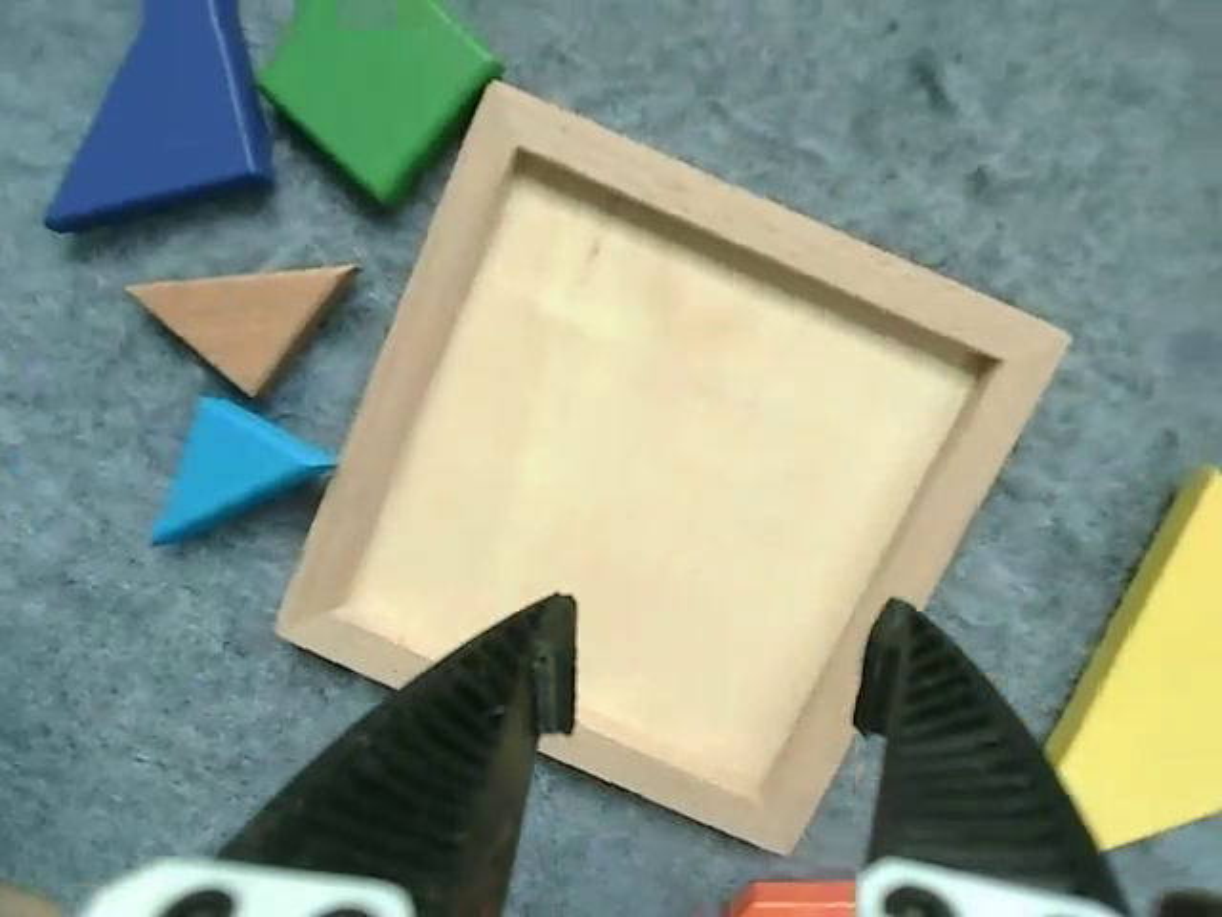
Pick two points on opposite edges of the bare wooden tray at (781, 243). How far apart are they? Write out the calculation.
Real size ≈ 11.7 cm
Edge pixels: (381, 356), (928, 597)
Size in the image = √((928 − 381)² + (597 − 356)²) = 598 px
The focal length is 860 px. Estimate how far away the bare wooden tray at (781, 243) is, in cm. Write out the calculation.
Distance from the camera = focal length × real size ÷ size in the image = 860 × 11.7 ÷ 598 = 16.8 cm
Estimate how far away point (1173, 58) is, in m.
0.16
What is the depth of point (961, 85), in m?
0.16
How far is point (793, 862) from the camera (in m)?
0.19
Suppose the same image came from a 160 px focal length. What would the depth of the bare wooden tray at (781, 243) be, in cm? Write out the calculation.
Distance from the camera = focal length × real size ÷ size in the image = 160 × 11.7 ÷ 598 = 3.1 cm
